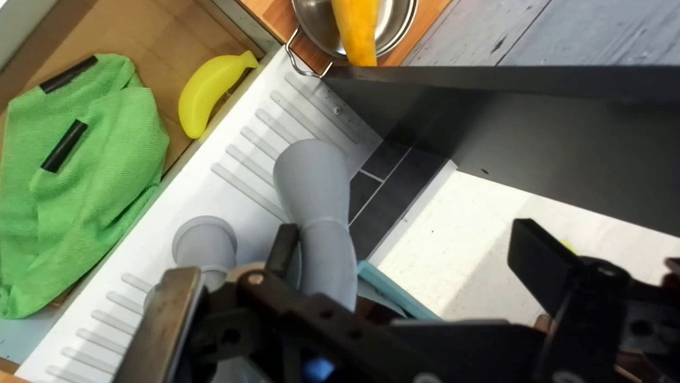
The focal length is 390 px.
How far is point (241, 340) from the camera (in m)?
0.115
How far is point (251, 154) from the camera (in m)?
0.319
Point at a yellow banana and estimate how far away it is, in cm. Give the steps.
Position in the image: (218, 73)
Endpoints: (181, 124), (237, 55)
Apparent size = sqrt((237 - 181)^2 + (124 - 55)^2) = 89 px
True size: about 8.3 cm
Distance from the camera = focal length * true size / apparent size = 390 * 8.3 / 89 = 36.4 cm
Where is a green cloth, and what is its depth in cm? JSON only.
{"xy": [71, 209], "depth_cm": 34.8}
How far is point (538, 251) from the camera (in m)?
0.139
